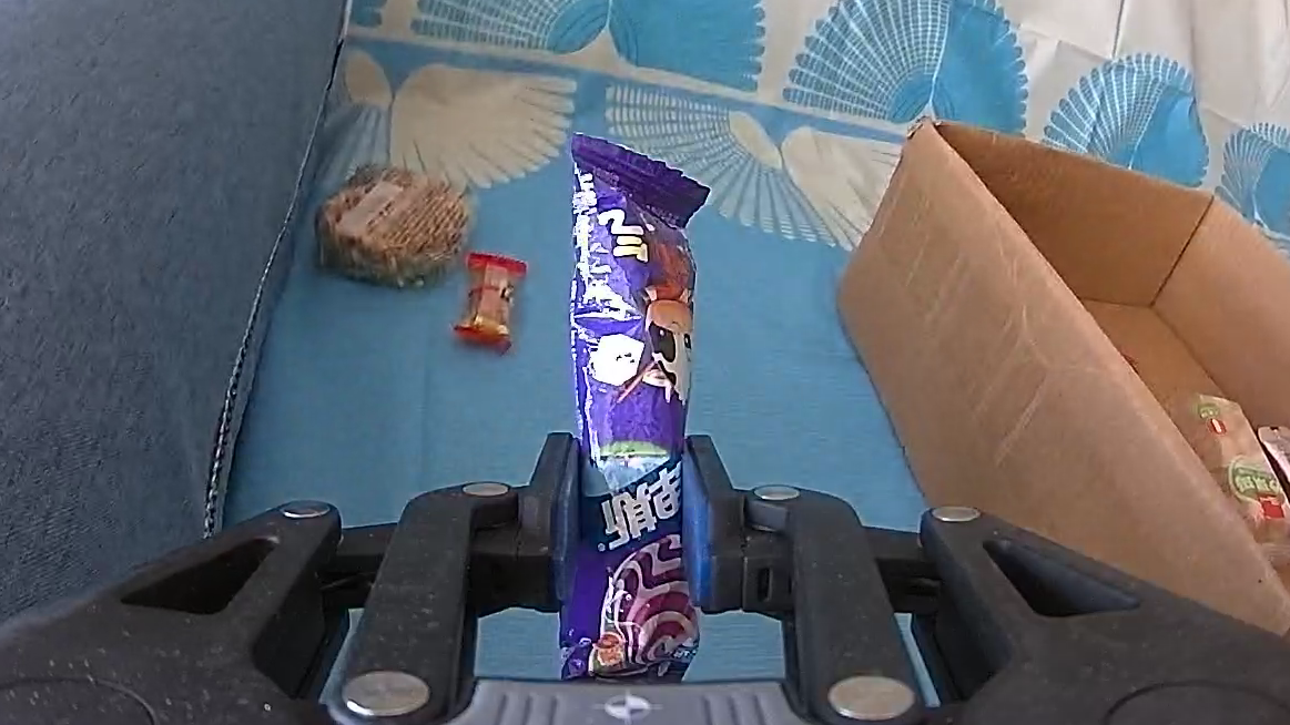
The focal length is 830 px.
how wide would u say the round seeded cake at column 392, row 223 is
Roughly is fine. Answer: The true width of the round seeded cake at column 392, row 223 is 3 in.
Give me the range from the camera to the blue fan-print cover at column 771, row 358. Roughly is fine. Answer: The distance from the camera to the blue fan-print cover at column 771, row 358 comes out to 17 in.
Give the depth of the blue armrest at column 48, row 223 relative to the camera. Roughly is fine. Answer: The camera sees the blue armrest at column 48, row 223 at a depth of 6 in.
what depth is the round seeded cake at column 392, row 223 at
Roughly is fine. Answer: The z-distance from the camera to the round seeded cake at column 392, row 223 is 16 in.
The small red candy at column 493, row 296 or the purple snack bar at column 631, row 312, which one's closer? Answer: Looking at the purple snack bar at column 631, row 312 and the small red candy at column 493, row 296, what sits nearer the lens is the purple snack bar.
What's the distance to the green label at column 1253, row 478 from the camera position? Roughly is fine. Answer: Relative to the camera, the green label at column 1253, row 478 sits at a depth of 13 in.
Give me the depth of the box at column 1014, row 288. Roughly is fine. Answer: From the look of it, the box at column 1014, row 288 is 13 in from the camera.
